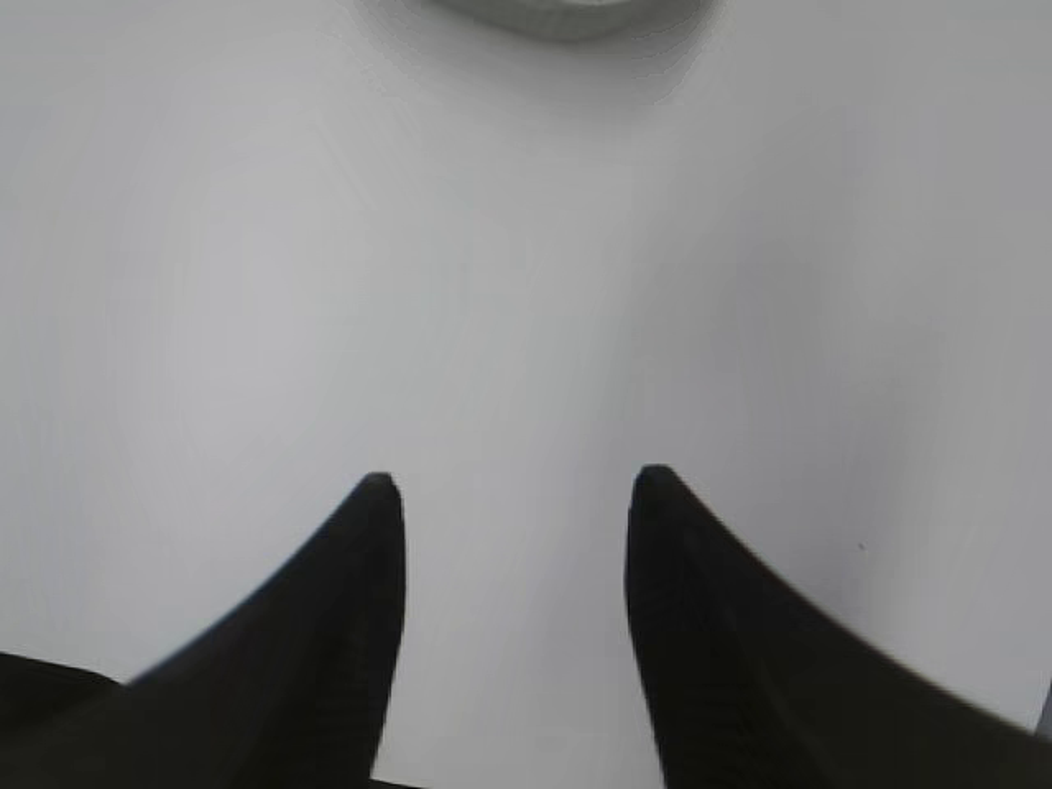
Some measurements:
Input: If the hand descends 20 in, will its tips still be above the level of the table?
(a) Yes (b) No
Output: (b) No
